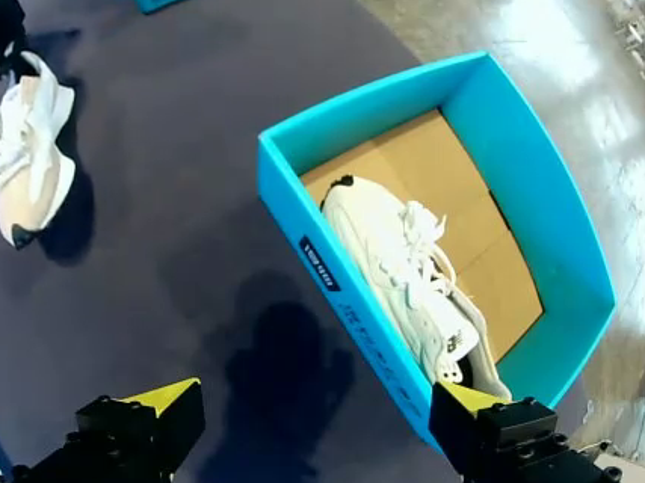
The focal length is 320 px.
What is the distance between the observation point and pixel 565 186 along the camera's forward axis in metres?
0.296

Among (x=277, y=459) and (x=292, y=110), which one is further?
(x=292, y=110)

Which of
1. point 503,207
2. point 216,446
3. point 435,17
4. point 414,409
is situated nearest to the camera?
point 414,409

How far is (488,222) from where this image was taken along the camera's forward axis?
40.7 cm

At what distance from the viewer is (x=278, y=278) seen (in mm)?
348

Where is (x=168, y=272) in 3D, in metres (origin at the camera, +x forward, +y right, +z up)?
(0.327, -0.173, -0.032)

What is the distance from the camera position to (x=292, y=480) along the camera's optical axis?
0.309 meters

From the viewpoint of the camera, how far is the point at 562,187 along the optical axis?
30.2 cm

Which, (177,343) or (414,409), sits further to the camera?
(177,343)

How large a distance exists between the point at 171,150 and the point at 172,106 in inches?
2.64

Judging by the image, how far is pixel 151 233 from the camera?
0.330 meters

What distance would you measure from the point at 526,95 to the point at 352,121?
2010 millimetres

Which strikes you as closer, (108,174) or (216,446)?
(216,446)

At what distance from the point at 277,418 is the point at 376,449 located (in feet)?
0.443

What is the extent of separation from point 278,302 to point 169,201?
0.174 m

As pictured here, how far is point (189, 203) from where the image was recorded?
343 millimetres

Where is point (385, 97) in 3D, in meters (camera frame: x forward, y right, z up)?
(0.281, 0.061, 0.140)

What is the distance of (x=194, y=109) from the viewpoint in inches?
14.27

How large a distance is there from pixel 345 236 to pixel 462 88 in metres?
0.263

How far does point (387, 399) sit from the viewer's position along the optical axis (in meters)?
0.347

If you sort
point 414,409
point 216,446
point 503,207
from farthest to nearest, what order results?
point 503,207
point 216,446
point 414,409

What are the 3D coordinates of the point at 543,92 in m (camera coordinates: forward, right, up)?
(1.646, 1.521, 1.077)

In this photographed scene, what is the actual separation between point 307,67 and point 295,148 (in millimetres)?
205
